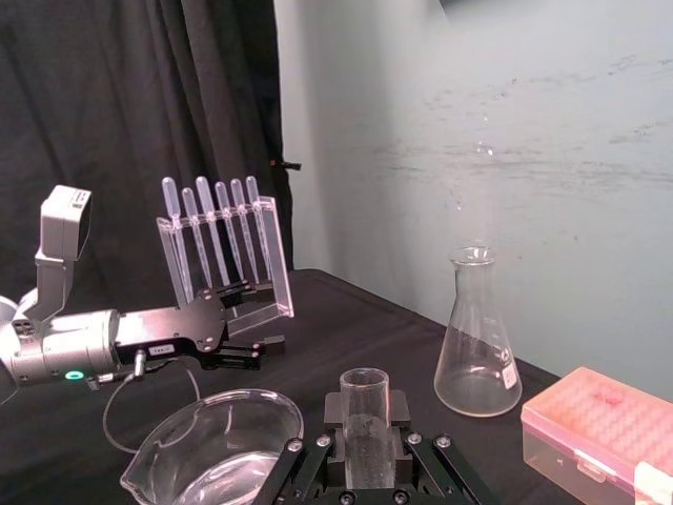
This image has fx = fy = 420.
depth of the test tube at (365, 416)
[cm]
approx. 14.8 centimeters
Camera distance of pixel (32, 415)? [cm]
approx. 50.0 centimeters
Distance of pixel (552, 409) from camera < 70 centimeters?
yes
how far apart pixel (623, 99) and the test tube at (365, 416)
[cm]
approx. 60.9 centimeters
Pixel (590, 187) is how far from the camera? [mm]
approx. 616 millimeters
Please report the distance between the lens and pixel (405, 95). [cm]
approx. 90.3 centimeters
